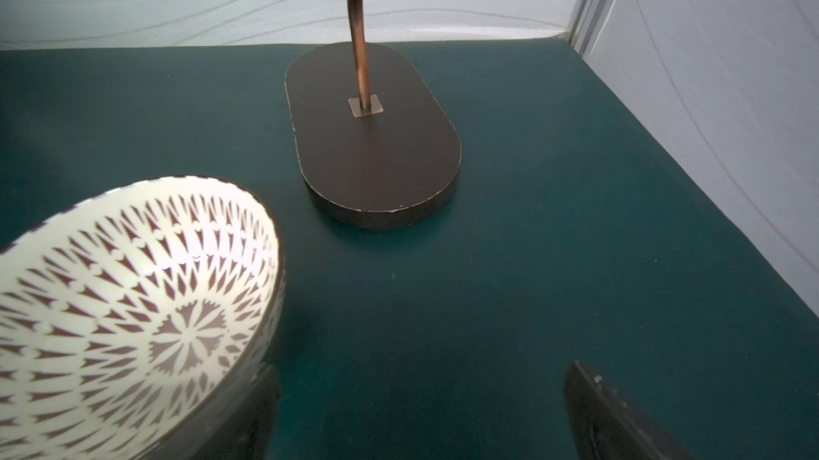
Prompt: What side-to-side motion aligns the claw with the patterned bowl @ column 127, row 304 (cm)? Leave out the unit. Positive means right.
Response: -14.5

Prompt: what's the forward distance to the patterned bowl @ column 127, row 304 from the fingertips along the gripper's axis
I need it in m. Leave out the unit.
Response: 0.054

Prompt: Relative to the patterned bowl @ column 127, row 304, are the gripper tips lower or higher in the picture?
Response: lower

